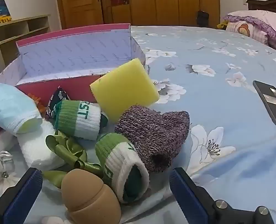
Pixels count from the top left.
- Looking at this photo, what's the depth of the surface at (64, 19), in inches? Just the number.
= 112.6
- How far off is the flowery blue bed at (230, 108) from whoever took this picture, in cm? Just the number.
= 24.5
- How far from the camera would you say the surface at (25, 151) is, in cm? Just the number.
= 15.3
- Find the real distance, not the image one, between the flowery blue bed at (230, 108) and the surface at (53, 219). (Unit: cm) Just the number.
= 27.6
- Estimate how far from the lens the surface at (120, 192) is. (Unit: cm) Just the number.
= 12.1
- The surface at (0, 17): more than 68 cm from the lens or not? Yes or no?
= yes
